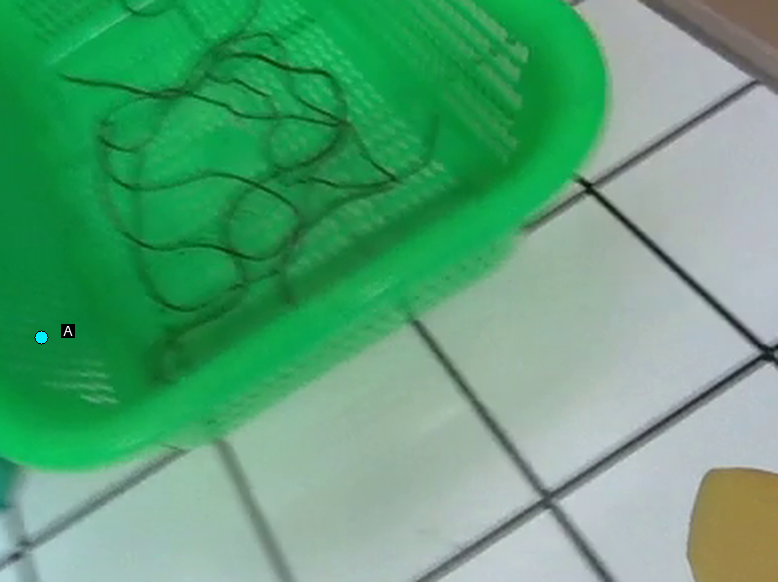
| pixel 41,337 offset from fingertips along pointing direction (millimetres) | 212 |
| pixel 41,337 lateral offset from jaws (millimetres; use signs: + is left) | 105 |
